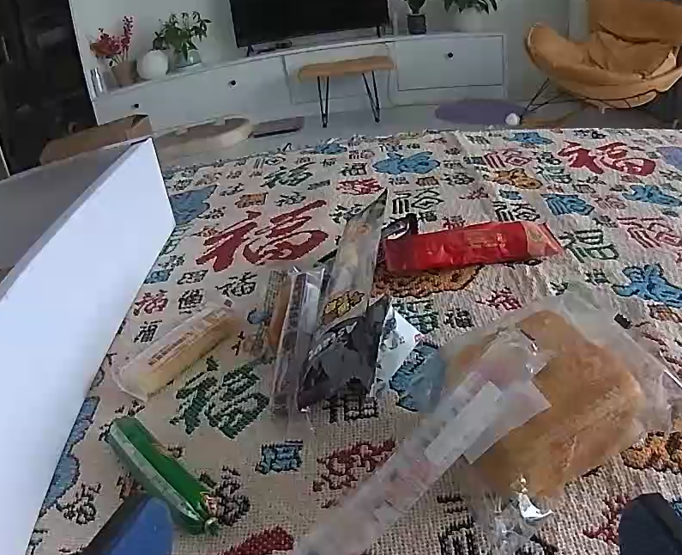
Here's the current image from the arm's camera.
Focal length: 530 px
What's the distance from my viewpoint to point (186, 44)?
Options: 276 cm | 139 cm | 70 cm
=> 276 cm
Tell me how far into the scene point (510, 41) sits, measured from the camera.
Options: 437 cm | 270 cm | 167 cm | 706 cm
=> 270 cm
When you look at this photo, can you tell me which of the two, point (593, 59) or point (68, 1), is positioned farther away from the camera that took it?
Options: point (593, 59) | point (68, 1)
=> point (68, 1)
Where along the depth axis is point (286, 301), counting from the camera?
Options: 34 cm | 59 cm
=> 34 cm
